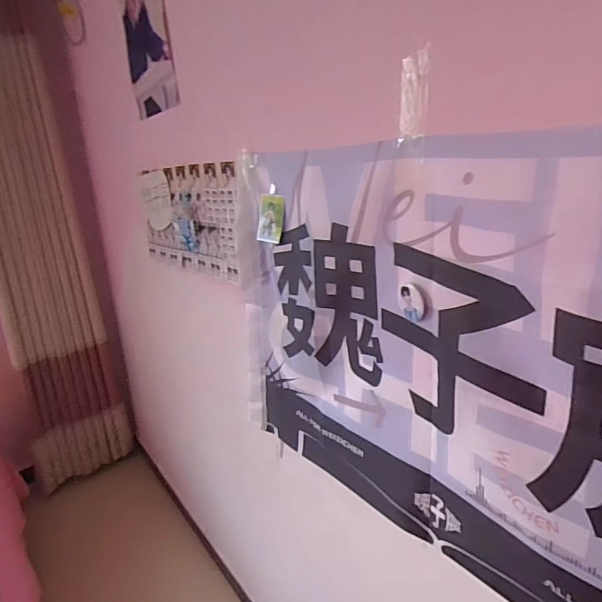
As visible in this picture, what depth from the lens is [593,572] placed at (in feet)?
1.73

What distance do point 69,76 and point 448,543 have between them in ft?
6.84

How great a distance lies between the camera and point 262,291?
98.2 cm

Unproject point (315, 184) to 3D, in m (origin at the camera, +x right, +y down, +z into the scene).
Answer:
(0.024, -0.194, 0.764)

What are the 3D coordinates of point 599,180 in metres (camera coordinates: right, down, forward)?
(0.282, -0.114, 0.434)

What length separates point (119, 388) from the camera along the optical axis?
7.493 ft

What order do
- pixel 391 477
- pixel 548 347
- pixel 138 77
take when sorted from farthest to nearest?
pixel 138 77 → pixel 391 477 → pixel 548 347

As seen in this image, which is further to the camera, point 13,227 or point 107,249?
point 107,249

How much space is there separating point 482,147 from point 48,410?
217.5 centimetres

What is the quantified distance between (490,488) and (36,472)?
2206 millimetres

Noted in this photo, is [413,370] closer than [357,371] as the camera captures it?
Yes

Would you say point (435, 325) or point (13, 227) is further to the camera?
point (13, 227)

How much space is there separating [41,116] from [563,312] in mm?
2034

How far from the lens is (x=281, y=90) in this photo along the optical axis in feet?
4.16

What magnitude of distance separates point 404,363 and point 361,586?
0.66 m

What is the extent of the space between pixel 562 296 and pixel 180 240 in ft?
3.36

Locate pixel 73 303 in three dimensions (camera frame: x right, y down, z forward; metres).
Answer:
(-1.043, 0.013, 2.101)

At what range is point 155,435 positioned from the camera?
2.20m

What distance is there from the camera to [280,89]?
4.145 feet

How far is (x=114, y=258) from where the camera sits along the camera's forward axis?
2.16 meters

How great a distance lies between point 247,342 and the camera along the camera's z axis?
3.562 ft

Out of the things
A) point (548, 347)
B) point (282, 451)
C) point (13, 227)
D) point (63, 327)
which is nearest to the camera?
point (548, 347)

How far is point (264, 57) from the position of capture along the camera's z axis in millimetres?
1212
